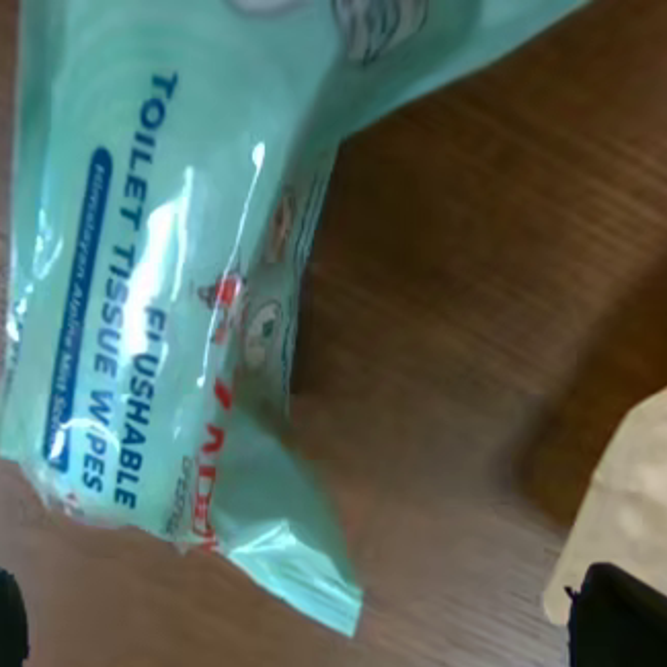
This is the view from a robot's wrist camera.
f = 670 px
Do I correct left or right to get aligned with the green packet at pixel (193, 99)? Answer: left
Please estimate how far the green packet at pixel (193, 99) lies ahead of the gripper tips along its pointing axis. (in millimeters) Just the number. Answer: 14
